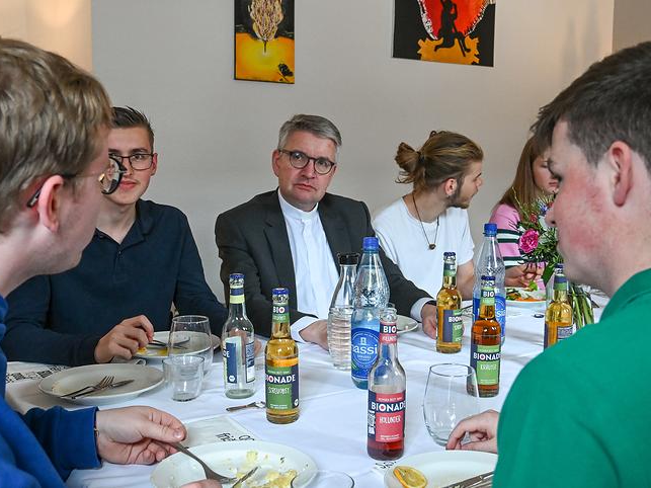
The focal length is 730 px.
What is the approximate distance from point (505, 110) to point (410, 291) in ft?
10.1

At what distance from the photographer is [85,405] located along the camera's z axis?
1.54 metres

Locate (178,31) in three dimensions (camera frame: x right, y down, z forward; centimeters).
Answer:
(-75, -109, 378)

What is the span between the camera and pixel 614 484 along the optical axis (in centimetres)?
70

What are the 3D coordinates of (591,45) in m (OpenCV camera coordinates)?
(2.08, -1.56, 5.56)

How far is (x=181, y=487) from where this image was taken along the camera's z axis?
3.70 ft

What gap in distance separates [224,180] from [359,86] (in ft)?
3.49

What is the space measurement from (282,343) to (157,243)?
118cm

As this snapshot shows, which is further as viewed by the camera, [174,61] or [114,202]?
[174,61]

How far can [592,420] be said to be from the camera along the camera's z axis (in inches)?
27.4

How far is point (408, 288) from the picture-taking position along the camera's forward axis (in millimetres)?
2465

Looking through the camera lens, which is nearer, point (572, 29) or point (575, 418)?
point (575, 418)

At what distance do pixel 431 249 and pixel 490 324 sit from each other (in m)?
1.72

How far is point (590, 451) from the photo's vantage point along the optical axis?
2.28 feet

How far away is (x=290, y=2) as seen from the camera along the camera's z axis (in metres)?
4.06

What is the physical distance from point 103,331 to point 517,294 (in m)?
1.45

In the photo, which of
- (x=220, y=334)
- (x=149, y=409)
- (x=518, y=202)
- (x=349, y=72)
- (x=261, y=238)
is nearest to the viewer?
(x=149, y=409)

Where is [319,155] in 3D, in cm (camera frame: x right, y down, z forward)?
(-2, -33, 271)

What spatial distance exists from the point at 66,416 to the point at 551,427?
0.92 meters

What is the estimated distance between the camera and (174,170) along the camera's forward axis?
12.7 ft

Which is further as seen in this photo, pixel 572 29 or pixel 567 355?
pixel 572 29

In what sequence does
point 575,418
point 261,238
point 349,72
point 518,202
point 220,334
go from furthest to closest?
point 349,72 → point 518,202 → point 261,238 → point 220,334 → point 575,418

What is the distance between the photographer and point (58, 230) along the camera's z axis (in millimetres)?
1076
